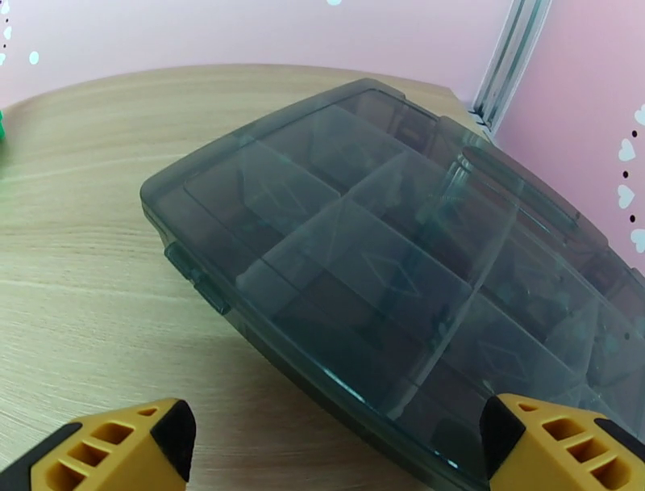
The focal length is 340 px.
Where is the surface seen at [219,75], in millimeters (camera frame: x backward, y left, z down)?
(-340, 134, -209)

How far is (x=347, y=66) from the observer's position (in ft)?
1.282

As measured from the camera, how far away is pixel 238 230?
132 mm

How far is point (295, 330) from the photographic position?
11.1 centimetres

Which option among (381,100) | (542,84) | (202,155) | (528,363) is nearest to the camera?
(528,363)

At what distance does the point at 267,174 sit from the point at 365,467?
5.72 inches

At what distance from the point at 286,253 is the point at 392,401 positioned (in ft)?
0.217

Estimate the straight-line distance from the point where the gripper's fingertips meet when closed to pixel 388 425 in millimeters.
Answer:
17

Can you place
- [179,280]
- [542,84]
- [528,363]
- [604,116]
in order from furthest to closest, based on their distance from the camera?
1. [542,84]
2. [604,116]
3. [179,280]
4. [528,363]

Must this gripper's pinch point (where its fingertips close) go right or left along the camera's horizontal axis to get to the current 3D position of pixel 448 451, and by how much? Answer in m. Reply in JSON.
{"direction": "right", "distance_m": 0.035}

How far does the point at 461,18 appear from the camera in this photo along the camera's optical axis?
334 millimetres

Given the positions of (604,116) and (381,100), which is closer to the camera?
(381,100)

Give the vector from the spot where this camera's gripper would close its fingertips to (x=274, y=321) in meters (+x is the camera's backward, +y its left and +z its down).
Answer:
(-0.022, 0.022, -0.026)

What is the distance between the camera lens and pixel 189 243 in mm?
126

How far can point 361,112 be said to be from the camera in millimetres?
204

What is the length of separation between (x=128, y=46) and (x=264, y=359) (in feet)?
1.383

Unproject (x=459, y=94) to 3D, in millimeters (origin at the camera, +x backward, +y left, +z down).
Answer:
(-430, -185, -234)

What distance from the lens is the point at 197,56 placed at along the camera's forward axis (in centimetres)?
34.8

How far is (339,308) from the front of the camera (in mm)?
119

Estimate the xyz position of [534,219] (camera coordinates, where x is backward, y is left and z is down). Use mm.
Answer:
(-170, -116, -20)

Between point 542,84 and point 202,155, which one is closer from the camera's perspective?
point 202,155

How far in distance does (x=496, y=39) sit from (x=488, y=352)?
0.446 metres

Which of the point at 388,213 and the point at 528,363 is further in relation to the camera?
the point at 388,213

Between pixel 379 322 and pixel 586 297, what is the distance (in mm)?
123

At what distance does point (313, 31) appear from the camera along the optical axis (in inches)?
13.60

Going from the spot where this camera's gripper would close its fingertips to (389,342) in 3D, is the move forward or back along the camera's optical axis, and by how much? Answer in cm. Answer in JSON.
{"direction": "forward", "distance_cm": 2.4}

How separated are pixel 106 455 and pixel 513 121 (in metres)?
0.513
